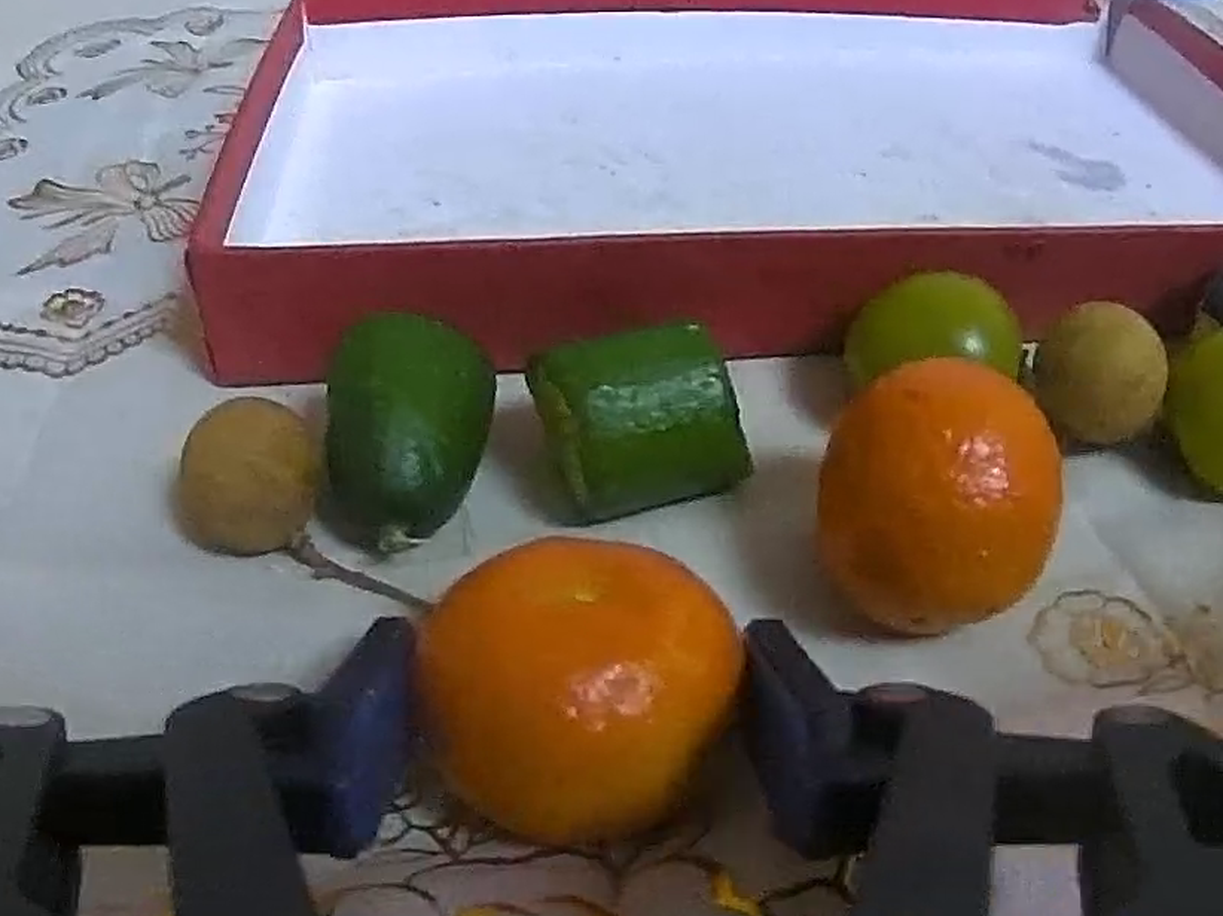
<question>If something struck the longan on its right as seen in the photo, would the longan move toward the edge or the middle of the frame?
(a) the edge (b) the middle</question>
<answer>a</answer>
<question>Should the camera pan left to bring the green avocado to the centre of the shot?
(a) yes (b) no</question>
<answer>a</answer>
